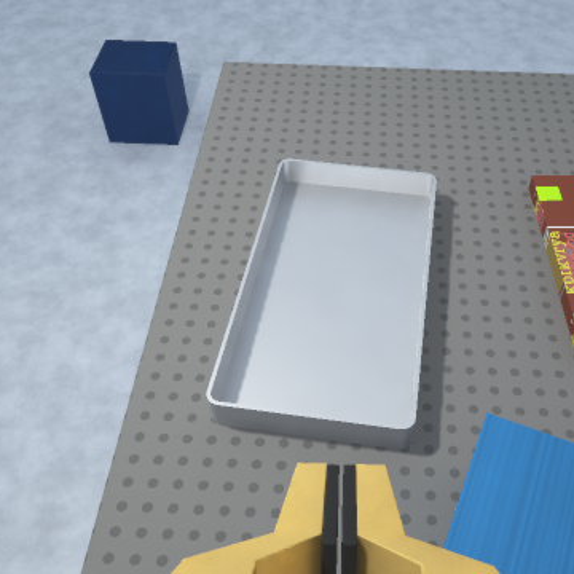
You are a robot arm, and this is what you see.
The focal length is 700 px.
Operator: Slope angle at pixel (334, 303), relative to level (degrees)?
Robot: 0 deg
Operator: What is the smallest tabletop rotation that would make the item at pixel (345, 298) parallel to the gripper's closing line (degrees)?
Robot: 83 deg
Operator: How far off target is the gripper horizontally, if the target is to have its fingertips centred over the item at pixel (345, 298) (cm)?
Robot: 23.3 cm
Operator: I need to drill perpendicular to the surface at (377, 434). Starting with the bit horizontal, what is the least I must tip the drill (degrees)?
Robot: 1 deg
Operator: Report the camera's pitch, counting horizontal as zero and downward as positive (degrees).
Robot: 49 deg
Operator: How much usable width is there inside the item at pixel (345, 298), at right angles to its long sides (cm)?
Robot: 10.9 cm
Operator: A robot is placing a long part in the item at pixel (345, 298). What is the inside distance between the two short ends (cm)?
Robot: 20.4 cm
